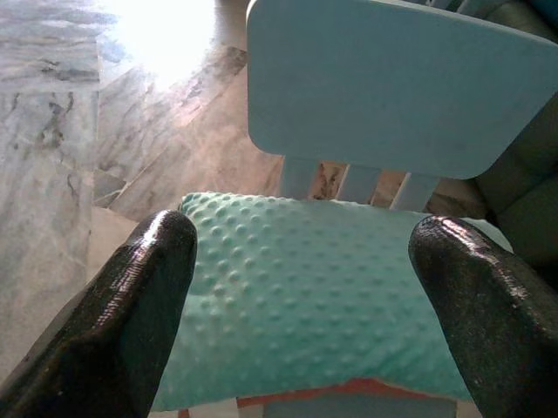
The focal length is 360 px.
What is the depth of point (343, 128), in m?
0.440
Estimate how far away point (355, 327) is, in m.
0.339
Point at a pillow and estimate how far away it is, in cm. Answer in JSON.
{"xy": [305, 305], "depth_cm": 34.4}
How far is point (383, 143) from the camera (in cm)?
45.8
